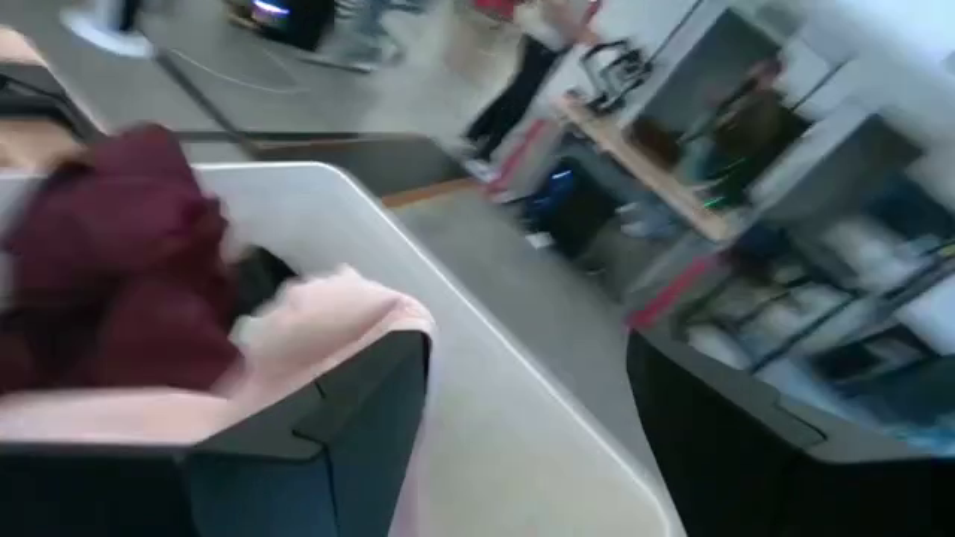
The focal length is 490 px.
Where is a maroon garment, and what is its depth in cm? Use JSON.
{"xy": [114, 321], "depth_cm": 24.4}
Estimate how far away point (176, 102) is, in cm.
203.6
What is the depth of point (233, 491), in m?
0.04
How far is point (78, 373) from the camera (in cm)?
24.6
